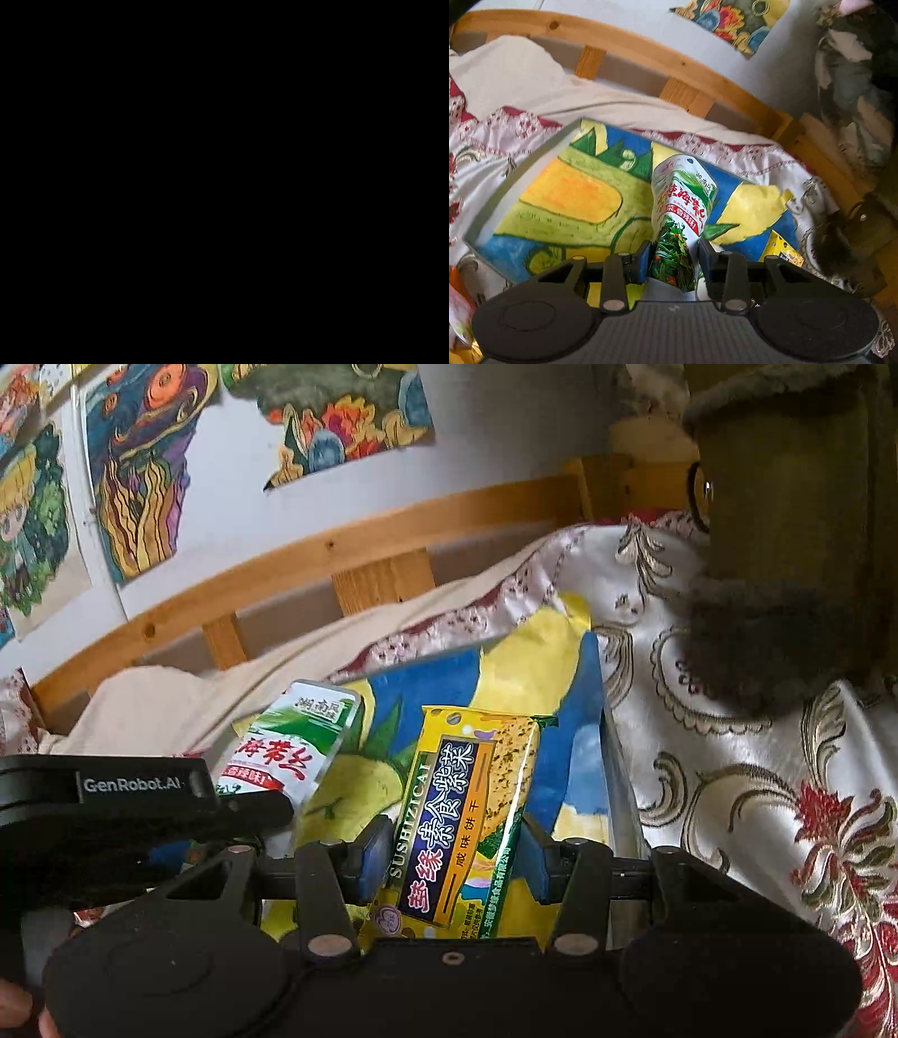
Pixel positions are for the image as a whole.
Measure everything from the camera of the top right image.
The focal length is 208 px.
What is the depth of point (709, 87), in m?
0.414
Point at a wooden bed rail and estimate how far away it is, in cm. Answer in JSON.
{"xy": [673, 64], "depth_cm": 36.8}
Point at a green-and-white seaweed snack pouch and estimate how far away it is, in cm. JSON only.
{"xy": [683, 201], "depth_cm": 16.6}
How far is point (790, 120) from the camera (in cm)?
47.5
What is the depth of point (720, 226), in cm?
27.9
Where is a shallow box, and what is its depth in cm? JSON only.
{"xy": [520, 179], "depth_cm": 19.0}
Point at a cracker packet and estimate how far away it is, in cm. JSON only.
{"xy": [785, 251], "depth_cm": 18.3}
